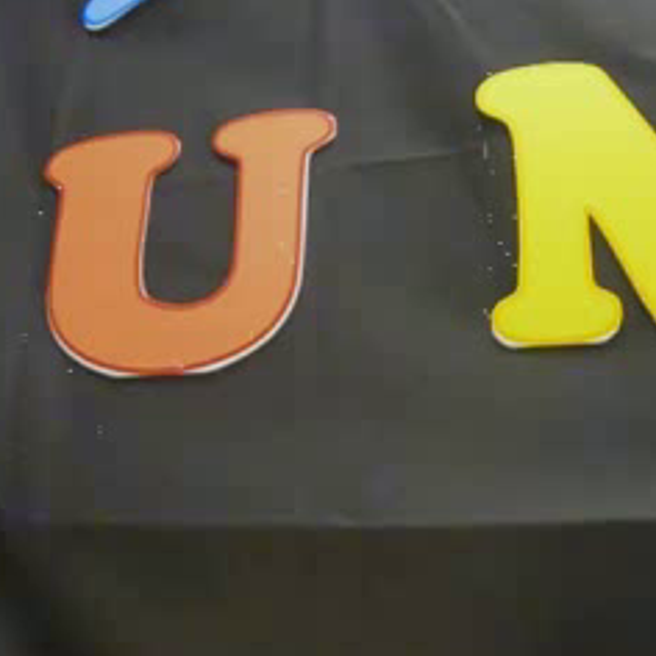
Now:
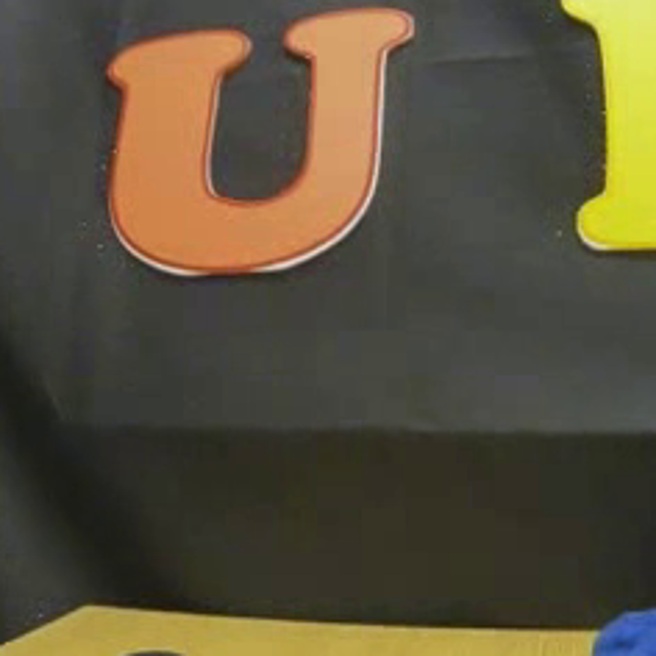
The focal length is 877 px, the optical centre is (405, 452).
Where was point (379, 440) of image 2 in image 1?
[305, 533]
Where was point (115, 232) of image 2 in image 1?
[53, 333]
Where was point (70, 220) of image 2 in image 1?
[11, 321]
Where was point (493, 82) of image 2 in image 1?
[412, 181]
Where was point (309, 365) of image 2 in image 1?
[238, 461]
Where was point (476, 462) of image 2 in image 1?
[398, 553]
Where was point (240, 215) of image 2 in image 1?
[171, 318]
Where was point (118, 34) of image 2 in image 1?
[56, 132]
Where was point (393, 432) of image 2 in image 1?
[318, 525]
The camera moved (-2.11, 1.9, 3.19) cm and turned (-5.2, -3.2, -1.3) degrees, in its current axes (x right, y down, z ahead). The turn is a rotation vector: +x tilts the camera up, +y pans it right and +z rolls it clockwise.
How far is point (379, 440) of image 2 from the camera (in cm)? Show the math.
Same point in image 1: (305, 533)
Lens distortion: too large to triangulate
Depth by eye ≈ 65.8 cm
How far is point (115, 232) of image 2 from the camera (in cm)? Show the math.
Same point in image 1: (53, 333)
Lens distortion: too large to triangulate
Depth by eye ≈ 72.0 cm
